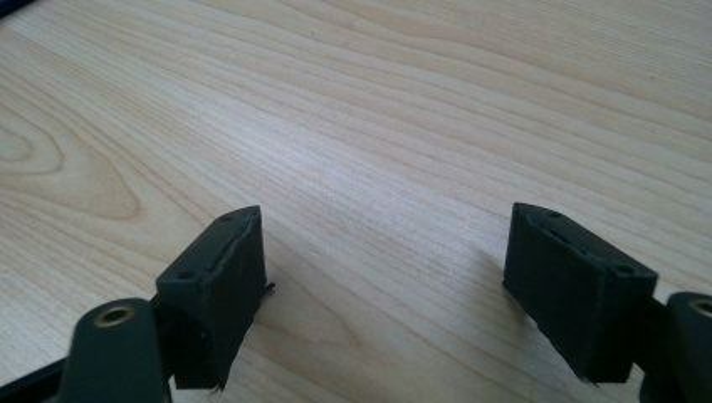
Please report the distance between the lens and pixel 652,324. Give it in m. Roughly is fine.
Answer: Relative to the camera, pixel 652,324 sits at a depth of 0.06 metres.
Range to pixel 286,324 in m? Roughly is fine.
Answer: Looking through the camera, pixel 286,324 is about 0.10 metres away.
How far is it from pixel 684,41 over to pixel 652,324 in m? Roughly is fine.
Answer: Pixel 684,41 and pixel 652,324 are 0.16 metres apart.
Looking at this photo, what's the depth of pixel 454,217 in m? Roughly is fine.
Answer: The distance from the camera to pixel 454,217 is 0.12 metres.
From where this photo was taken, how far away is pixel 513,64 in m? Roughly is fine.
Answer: Pixel 513,64 sits 0.15 metres from the camera.
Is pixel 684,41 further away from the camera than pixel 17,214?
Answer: yes
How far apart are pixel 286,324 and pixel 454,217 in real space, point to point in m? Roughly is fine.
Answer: The 3D distance between pixel 286,324 and pixel 454,217 comes to 0.06 metres.
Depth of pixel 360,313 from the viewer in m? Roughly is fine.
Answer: The range from the camera to pixel 360,313 is 0.10 metres.
